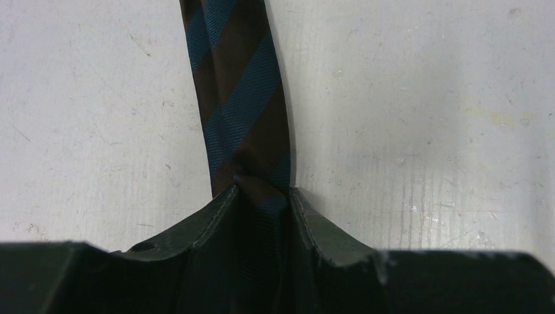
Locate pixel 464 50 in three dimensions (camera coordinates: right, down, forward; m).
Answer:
(0.092, -0.052, 0.144)

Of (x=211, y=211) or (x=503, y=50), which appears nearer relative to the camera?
(x=211, y=211)

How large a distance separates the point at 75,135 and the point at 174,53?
8.2 cm

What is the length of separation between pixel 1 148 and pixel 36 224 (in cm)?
5.9

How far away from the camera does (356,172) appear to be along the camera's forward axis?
0.485ft

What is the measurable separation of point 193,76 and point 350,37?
8.8 cm

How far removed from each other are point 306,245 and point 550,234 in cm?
12.5

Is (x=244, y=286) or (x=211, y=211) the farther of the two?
(x=244, y=286)

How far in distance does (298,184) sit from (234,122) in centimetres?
4.6

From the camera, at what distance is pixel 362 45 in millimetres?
154

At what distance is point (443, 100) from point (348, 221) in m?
0.076

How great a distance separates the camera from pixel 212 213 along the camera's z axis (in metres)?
0.103

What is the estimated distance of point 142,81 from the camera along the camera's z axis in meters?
0.177

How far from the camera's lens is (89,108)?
182mm

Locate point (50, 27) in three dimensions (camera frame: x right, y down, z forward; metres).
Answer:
(-0.152, -0.087, 0.194)

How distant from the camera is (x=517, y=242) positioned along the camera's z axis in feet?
0.432

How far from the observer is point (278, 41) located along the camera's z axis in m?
0.163

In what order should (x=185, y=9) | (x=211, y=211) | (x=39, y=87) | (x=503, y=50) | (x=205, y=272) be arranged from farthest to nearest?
1. (x=39, y=87)
2. (x=185, y=9)
3. (x=503, y=50)
4. (x=211, y=211)
5. (x=205, y=272)

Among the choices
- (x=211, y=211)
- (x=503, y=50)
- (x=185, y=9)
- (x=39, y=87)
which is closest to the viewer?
(x=211, y=211)

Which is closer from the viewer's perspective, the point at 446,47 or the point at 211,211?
the point at 211,211

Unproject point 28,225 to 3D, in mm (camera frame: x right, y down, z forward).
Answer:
(-157, 43, 181)

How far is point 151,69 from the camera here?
0.176m

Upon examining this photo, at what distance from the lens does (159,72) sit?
175mm
